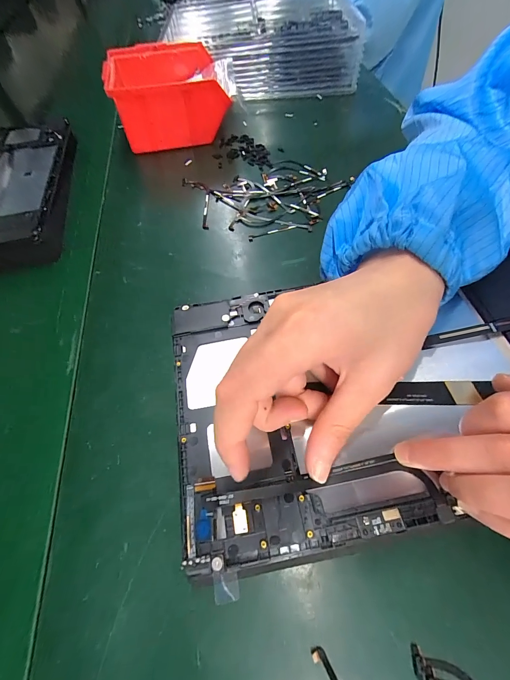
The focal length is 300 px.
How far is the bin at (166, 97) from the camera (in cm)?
36.7
